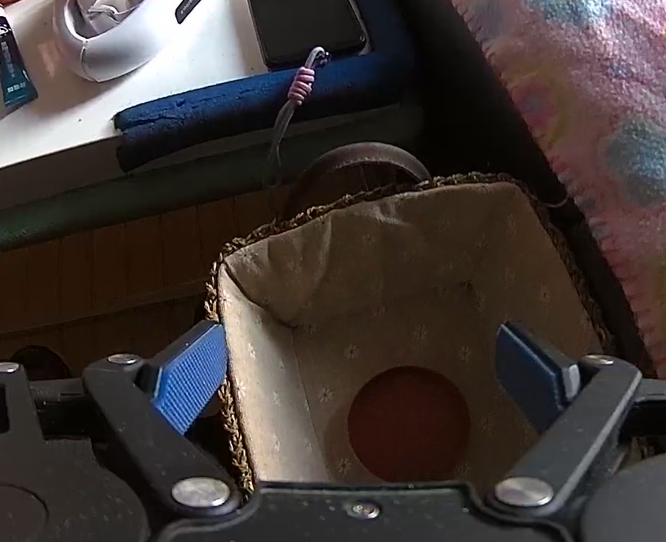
Where along the depth axis is the round brown disc near (409, 423), counting from the camera in m? Return JSON. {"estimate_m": 0.315}
Which one is closer up, the spot at pixel (335, 85) or the spot at pixel (613, 84)? Return JSON. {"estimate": "spot at pixel (613, 84)"}
Depth reading at the spot at pixel (324, 218) in m? Return JSON. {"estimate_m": 0.284}
What's nearer the camera in this picture, the spot at pixel (412, 131) or the spot at pixel (606, 198)? Return JSON. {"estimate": "spot at pixel (606, 198)"}
Depth of the spot at pixel (103, 23) from the viewer in m? Return JSON. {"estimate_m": 0.345}
the depth at the spot at pixel (26, 155) in m? Return JSON. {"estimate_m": 0.339}
